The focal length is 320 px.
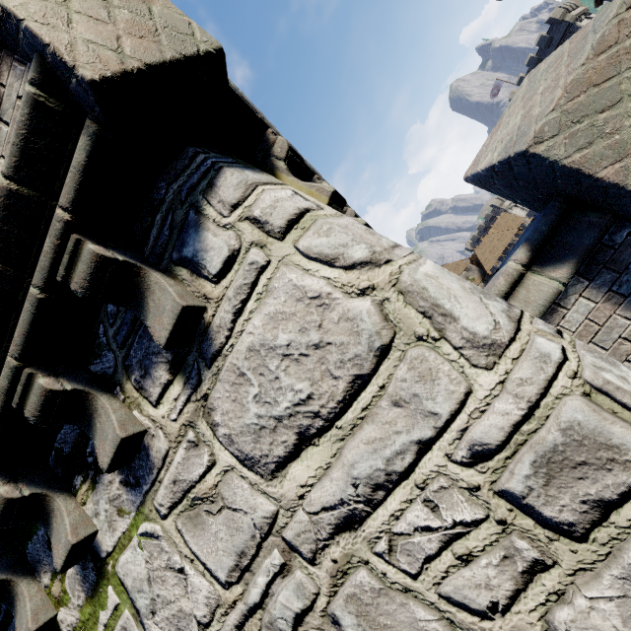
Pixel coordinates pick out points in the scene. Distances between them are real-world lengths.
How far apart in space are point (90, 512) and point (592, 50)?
540 centimetres

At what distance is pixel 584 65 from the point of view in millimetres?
2568

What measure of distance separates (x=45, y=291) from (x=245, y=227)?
1338 millimetres

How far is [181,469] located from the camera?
6.78ft

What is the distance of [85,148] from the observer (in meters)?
1.77

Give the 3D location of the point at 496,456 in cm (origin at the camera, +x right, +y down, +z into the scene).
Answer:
(78, 61, 136)

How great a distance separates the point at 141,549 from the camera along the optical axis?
223 cm

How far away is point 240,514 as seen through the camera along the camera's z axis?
1.89 metres

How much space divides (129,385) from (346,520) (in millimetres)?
1700

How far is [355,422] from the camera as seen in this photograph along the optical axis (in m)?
1.60

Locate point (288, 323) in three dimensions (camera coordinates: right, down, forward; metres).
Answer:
(-0.15, 0.05, 1.74)

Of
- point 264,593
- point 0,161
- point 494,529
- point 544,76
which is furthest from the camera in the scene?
point 544,76

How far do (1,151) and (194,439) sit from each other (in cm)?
218

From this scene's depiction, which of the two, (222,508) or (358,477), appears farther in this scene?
(222,508)

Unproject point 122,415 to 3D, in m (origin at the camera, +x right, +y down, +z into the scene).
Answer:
(-1.33, 0.69, 2.18)

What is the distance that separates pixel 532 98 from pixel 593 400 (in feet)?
10.8

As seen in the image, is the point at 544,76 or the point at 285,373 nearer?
the point at 285,373

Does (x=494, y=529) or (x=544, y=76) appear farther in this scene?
(x=544, y=76)

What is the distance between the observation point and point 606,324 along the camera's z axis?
9.67ft

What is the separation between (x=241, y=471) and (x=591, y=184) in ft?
11.5

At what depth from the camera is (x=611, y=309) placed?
9.61 feet

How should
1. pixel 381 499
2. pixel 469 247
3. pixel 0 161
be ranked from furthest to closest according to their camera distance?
pixel 469 247
pixel 0 161
pixel 381 499

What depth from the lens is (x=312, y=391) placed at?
1.69 m
